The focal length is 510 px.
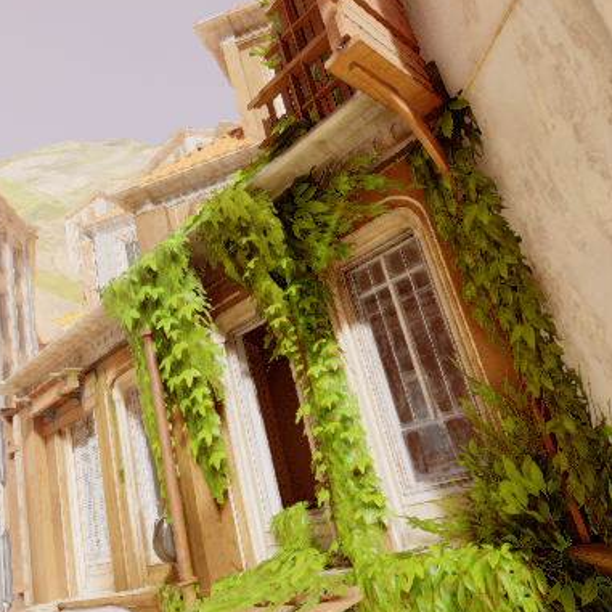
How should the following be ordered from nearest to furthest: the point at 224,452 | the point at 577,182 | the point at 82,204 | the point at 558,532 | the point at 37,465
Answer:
the point at 577,182
the point at 558,532
the point at 224,452
the point at 37,465
the point at 82,204

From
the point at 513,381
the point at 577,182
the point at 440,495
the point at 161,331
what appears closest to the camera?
the point at 577,182

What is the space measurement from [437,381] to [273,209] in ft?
33.8

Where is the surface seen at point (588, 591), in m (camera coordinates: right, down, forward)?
(2.04, 2.06, 3.71)

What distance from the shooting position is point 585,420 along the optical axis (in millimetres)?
3858

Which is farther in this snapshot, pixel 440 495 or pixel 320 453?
pixel 320 453

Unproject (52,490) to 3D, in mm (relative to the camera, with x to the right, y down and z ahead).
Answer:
(-5126, 3722, 10697)

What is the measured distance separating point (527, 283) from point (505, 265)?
0.23 metres

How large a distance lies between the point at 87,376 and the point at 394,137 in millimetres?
7433

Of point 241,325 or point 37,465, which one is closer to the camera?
point 241,325

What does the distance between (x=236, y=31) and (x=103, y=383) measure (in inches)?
375

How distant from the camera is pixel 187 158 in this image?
13.4 meters

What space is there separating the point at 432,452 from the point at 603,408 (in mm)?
23247

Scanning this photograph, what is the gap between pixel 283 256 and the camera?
6.37 meters

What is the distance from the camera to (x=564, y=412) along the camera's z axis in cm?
394

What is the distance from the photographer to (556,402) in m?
3.99

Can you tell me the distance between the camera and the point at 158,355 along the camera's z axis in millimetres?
7519

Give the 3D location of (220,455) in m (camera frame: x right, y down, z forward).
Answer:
(-1.10, 1.94, 6.82)

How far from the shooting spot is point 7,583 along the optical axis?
35.3 feet

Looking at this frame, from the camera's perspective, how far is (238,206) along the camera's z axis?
6.20 m

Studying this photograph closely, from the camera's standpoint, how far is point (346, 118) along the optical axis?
5333 millimetres

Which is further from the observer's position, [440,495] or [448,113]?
[440,495]

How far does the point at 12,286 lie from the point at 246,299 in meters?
26.7
